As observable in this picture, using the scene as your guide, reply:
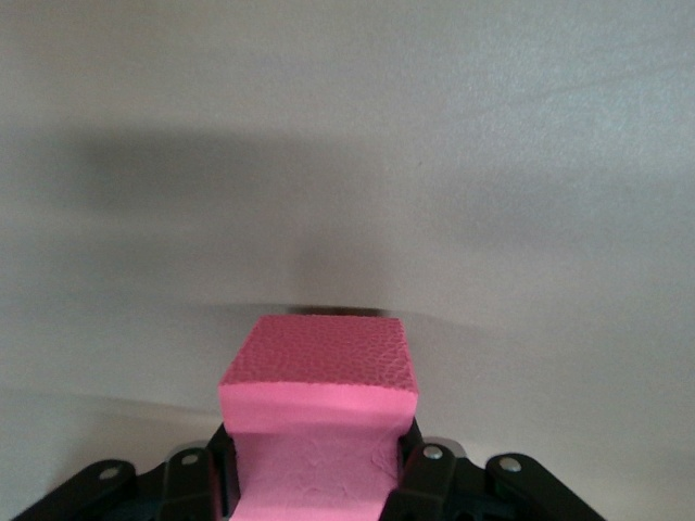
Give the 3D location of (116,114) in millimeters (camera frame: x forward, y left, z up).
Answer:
(173, 97, 61)

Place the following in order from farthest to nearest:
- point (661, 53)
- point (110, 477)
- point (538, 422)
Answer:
1. point (538, 422)
2. point (661, 53)
3. point (110, 477)

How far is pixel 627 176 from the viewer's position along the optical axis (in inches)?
6.61

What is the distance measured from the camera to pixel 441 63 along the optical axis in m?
0.161

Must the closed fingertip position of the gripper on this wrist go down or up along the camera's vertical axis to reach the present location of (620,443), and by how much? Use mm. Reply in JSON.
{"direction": "down", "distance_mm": 29}

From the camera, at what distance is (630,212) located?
17.2cm

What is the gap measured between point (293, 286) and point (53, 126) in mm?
122

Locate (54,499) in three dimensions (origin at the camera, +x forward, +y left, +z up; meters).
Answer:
(0.096, 0.068, -0.055)

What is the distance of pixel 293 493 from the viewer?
133 millimetres

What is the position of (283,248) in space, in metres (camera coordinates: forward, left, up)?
(0.185, 0.029, 0.006)

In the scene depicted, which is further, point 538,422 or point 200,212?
point 538,422

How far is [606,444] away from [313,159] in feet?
0.641

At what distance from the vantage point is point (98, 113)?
17.3cm

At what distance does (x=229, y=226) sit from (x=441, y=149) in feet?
0.313

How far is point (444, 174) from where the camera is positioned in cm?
17.2

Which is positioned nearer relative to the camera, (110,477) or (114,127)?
(110,477)

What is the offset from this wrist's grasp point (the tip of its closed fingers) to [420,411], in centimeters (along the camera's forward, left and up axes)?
(4.1, -4.5, -1.4)

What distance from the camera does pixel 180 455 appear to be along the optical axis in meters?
0.115

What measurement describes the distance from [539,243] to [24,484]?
0.982ft

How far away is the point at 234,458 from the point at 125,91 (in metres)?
0.148

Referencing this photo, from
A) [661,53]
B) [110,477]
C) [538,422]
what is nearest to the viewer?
[110,477]

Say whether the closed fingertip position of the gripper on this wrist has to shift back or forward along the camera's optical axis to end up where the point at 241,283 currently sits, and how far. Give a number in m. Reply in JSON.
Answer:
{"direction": "forward", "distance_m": 0.027}

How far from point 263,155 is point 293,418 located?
0.105 metres

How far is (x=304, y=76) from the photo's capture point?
0.165 m

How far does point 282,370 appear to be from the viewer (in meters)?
0.130

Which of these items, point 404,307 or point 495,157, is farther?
point 404,307

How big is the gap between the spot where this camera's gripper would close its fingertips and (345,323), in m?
0.036
